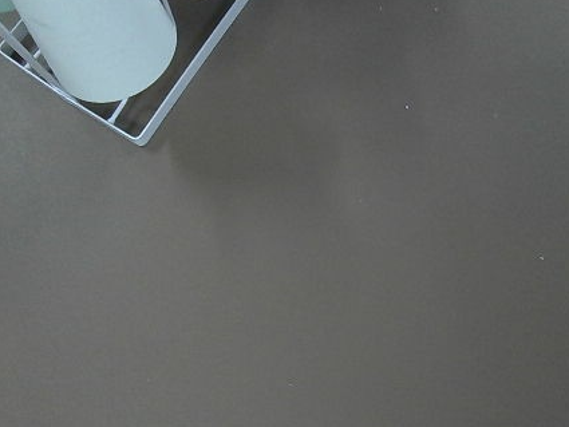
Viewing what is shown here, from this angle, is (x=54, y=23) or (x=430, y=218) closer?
(x=54, y=23)

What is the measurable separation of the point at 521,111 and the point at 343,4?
148 mm

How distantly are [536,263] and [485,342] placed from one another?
0.062 m

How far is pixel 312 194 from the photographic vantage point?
42.7 centimetres

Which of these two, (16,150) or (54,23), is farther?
(16,150)

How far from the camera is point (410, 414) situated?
391 mm

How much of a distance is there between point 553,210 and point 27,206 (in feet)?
1.183

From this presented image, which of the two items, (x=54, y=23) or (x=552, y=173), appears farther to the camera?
(x=552, y=173)

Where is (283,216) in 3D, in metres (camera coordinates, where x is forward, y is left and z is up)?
(0.425, 0.001, -0.002)

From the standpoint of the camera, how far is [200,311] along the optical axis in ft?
1.361

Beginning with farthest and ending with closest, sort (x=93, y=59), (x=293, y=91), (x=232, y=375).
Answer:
(x=293, y=91) → (x=232, y=375) → (x=93, y=59)

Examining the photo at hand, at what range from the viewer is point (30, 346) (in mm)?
418

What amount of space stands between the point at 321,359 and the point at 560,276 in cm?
16.3

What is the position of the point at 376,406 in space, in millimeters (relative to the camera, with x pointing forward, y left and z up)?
(394, -58, -122)

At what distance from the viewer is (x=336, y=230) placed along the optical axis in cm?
42.0

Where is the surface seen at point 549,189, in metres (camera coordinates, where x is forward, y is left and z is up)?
(0.416, -0.176, 0.016)

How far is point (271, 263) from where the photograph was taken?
1.373ft

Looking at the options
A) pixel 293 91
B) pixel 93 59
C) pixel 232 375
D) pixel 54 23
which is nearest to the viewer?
pixel 54 23

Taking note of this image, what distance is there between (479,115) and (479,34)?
0.061 metres

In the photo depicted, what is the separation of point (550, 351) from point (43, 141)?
14.73 inches

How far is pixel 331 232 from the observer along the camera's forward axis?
42.0 cm

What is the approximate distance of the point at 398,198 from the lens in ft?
1.384

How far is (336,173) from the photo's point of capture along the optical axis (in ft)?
1.407
